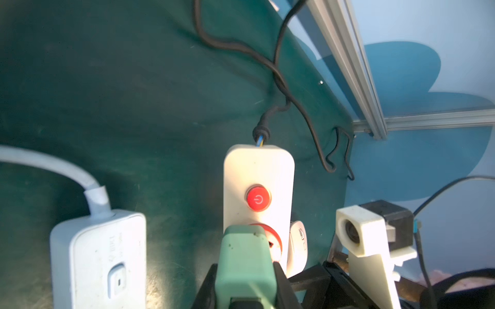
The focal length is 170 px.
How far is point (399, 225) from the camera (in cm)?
12.7
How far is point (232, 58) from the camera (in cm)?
20.5
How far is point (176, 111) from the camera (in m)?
0.163
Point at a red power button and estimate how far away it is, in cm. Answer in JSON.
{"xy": [258, 195], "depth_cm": 10.8}
